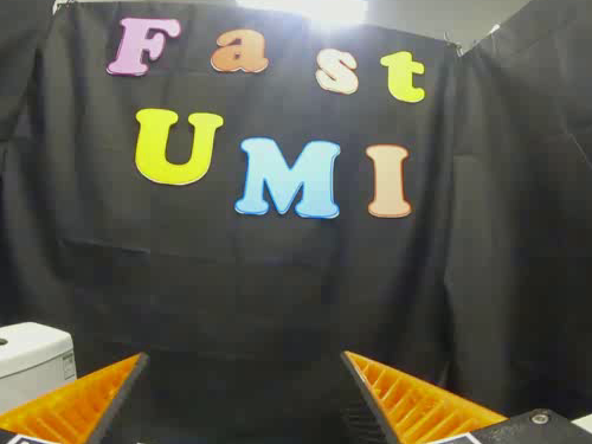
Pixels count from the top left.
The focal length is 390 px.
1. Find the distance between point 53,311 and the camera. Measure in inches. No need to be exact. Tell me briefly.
43 in, roughly.
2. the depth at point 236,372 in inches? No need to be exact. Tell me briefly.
46 in.
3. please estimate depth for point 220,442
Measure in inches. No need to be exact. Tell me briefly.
Its depth is about 44 in.
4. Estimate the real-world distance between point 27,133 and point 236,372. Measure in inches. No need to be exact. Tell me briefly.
Somewhere around 48 in.
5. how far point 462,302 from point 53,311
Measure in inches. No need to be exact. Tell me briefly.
I get 52 in.
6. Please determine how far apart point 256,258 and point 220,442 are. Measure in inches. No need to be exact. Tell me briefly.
About 30 in apart.
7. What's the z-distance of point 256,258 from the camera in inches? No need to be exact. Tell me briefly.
The camera is 49 in from point 256,258.
